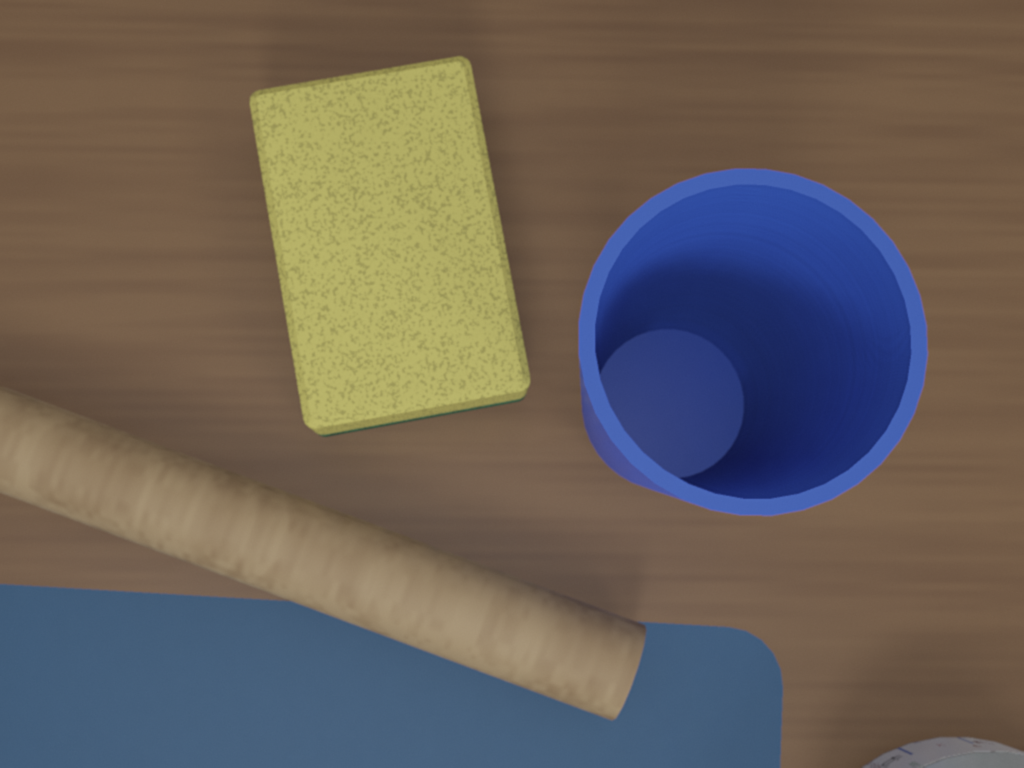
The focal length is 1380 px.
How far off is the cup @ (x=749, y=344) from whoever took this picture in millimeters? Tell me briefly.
Roughly 345 mm.
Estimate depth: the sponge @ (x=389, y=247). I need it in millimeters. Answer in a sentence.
It's 342 mm away.
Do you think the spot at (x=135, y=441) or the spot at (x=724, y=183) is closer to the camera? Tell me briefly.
Going with the spot at (x=724, y=183).
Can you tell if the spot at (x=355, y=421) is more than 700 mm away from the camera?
No.
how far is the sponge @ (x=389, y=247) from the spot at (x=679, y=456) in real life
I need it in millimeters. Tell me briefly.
93 mm
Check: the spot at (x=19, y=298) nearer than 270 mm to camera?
No.
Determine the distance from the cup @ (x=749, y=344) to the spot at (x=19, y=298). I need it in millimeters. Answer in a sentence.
I'd say 191 mm.
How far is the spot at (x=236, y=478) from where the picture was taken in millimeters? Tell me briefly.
Around 343 mm.
